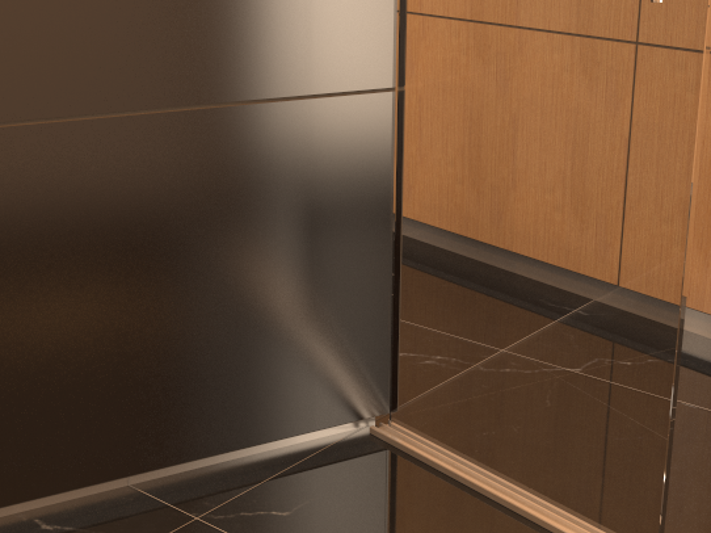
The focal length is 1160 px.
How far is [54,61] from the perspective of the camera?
2.44 metres

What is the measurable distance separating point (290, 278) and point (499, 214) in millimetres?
552

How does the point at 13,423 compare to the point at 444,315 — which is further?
the point at 444,315

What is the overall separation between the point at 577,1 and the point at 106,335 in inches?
50.4

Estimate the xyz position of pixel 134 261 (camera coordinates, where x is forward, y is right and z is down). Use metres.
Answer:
(2.66, -0.50, -0.01)

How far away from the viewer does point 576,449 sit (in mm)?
2635

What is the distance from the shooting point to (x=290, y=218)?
2.83m

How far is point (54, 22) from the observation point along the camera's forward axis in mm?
2414

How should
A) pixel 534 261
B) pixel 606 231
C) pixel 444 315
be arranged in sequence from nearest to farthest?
pixel 606 231 < pixel 534 261 < pixel 444 315

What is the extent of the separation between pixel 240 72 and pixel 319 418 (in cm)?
94

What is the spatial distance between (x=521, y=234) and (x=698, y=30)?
0.65 metres

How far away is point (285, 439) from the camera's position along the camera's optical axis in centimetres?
307

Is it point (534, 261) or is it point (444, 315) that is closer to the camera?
point (534, 261)

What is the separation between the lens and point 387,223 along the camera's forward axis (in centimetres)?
297

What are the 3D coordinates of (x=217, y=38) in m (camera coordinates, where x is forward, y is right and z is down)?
(2.60, -0.31, -0.51)

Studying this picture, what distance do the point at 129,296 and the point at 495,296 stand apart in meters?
0.85

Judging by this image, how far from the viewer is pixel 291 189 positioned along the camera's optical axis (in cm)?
280

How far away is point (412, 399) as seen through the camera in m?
3.05

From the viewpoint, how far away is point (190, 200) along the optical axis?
2682 millimetres

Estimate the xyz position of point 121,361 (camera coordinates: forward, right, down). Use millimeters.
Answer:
(2712, -543, 220)

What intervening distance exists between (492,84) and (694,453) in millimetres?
1160

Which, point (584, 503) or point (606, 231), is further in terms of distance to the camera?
point (584, 503)

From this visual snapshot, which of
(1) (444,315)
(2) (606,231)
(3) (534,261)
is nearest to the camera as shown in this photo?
(2) (606,231)
